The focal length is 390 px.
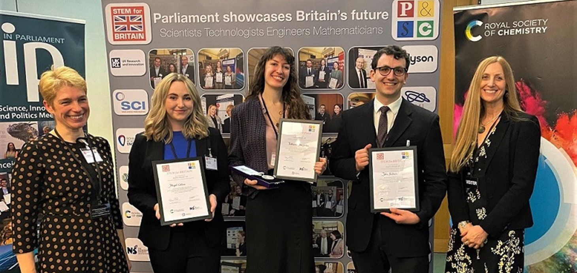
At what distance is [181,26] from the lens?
122 inches

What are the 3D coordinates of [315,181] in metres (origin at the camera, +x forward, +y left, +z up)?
(2.42, -0.17, -0.28)

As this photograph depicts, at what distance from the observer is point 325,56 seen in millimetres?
3051

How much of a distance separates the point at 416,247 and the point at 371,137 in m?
0.66

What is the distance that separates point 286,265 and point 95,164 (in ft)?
4.30

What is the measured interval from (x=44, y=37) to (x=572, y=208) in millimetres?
4366

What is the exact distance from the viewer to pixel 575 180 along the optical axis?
9.84ft

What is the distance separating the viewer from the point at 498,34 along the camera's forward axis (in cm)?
305

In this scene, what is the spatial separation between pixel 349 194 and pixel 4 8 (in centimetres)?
393

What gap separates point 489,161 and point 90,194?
2.12 m

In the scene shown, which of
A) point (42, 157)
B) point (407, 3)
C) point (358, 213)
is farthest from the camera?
point (407, 3)

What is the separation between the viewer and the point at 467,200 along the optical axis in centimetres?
222

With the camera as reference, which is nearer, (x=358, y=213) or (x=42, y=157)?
(x=42, y=157)

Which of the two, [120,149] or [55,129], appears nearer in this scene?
[55,129]

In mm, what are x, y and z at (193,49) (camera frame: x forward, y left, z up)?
(3121, 758, 689)

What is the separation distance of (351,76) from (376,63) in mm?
846

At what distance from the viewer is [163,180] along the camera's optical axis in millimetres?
2227

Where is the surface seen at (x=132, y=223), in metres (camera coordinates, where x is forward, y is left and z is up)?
(3.38, 1.34, -0.75)

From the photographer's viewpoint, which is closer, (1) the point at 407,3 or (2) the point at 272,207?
(2) the point at 272,207

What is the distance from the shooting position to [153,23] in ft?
10.2

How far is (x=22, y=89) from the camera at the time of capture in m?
3.07

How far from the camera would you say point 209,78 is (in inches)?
124

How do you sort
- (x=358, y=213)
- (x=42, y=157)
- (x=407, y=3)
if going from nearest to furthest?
1. (x=42, y=157)
2. (x=358, y=213)
3. (x=407, y=3)
